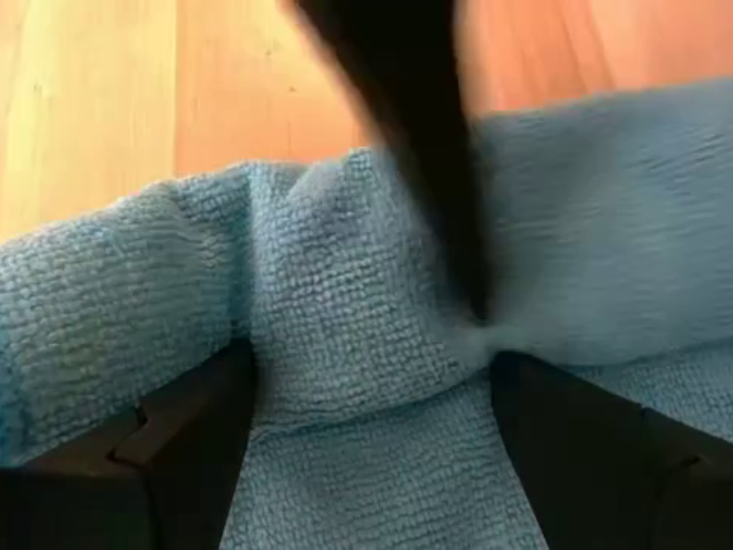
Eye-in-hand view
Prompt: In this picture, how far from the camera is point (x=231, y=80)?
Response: 12.2cm.

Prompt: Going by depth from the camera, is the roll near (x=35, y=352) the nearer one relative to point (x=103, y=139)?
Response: Yep.

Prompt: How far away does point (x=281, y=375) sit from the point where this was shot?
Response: 10.0cm.

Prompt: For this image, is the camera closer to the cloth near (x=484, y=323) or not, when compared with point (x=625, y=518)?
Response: Nope.

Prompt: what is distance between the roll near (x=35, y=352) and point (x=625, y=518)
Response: 9.6cm.

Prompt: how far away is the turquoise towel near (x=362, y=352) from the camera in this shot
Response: 10.0cm.

